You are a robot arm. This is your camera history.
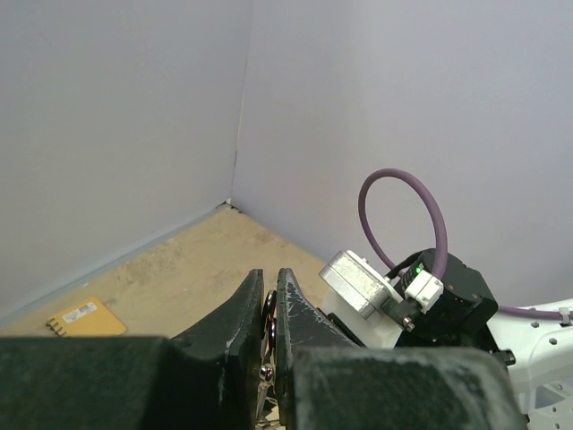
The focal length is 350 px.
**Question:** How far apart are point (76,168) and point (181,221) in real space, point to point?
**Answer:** 12.3 inches

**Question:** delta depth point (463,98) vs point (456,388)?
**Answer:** 22.1 inches

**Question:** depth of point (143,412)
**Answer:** 1.2 inches

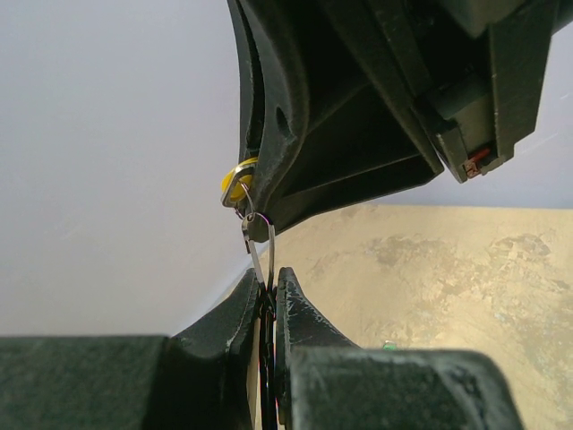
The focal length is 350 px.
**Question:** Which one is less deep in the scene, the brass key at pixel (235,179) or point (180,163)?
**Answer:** the brass key at pixel (235,179)

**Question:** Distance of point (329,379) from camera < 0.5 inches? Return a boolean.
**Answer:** false

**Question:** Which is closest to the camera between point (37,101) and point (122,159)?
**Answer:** point (37,101)

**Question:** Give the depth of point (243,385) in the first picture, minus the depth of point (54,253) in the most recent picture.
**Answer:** -18.6 inches

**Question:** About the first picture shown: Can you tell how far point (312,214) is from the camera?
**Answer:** 34.3 inches

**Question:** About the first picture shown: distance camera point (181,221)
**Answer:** 34.4 inches

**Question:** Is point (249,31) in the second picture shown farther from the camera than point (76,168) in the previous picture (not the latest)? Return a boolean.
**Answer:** false

